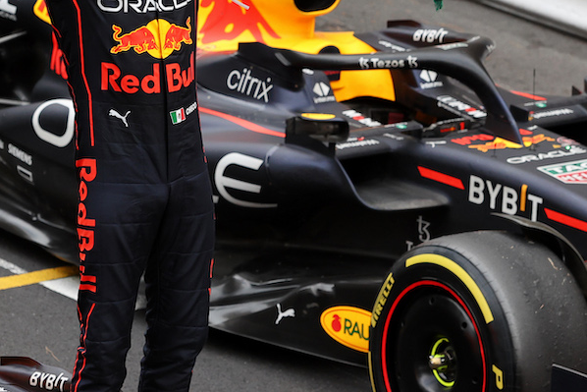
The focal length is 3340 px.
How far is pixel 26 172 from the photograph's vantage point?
15.8m

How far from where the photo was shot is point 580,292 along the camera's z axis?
1156 cm

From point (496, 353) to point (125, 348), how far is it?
7.12ft

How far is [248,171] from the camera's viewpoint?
14.2 metres

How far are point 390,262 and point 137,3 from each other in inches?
183

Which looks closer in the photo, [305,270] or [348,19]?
[305,270]

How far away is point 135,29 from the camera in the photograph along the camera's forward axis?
30.6 feet

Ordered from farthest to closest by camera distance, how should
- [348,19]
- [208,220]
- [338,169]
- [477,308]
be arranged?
[348,19]
[338,169]
[477,308]
[208,220]

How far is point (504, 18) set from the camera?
21.6 meters

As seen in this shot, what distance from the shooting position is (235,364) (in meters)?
13.8

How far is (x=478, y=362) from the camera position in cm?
1159

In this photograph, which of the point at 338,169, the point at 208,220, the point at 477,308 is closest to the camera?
the point at 208,220

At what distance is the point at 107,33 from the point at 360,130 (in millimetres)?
4892

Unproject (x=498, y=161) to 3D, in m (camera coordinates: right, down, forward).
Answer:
(0.81, -0.14, 13.33)

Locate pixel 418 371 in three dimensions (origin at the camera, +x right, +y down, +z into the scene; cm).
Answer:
(45, 64, 1218)

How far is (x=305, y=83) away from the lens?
15.1m

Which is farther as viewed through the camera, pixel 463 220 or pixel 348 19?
pixel 348 19

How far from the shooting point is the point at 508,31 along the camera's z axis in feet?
69.5

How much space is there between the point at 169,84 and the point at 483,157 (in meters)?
4.17

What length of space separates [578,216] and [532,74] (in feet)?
23.9

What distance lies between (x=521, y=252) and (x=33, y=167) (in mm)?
4533

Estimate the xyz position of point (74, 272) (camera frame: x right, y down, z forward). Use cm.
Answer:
(-101, 35, 1538)

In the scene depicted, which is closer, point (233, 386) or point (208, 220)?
point (208, 220)
